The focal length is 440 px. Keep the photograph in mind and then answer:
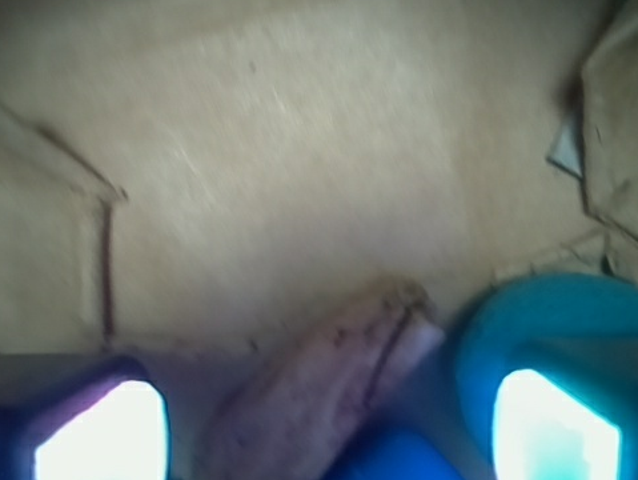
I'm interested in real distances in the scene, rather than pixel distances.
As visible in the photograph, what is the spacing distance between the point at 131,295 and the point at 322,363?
0.053 meters

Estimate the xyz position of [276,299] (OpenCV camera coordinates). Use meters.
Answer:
(-0.011, 0.015, 0.110)

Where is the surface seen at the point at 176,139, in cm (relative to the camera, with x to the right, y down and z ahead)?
(-3.6, -2.5, 10.8)

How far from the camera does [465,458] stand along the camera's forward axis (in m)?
0.111

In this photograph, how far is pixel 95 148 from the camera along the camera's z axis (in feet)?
0.354

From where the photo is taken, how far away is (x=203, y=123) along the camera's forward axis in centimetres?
10.7

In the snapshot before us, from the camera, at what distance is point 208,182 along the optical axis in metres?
0.108

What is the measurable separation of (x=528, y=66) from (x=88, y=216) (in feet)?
0.381

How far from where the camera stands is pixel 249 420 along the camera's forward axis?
96 mm

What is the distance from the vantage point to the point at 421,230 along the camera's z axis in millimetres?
109

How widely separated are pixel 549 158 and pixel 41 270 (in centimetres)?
13.2

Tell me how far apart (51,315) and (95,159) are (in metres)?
0.042

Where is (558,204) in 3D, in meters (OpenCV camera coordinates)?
(0.059, -0.009, 0.108)

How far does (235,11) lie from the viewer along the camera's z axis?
105mm

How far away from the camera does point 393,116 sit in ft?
0.351

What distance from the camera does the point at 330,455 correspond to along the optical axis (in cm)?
9.2

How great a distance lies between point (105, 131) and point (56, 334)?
0.178 feet

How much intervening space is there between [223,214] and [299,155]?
24 millimetres
